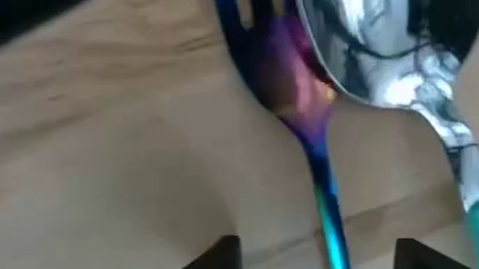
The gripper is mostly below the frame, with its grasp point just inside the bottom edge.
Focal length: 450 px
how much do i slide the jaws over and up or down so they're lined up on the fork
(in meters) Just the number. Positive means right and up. [-0.012, 0.049]
